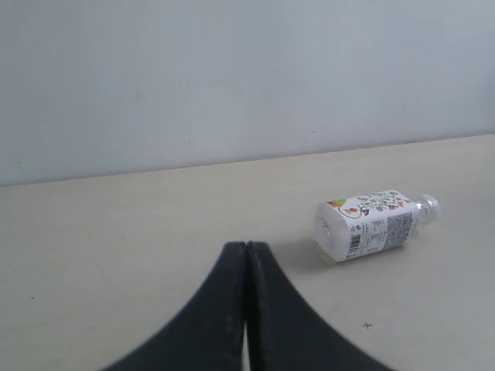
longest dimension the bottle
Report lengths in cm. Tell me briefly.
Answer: My estimate is 16.7 centimetres.
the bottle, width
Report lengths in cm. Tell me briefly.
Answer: I'd estimate 6.9 centimetres.
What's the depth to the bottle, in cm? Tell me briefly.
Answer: It's roughly 43.5 centimetres from the lens.
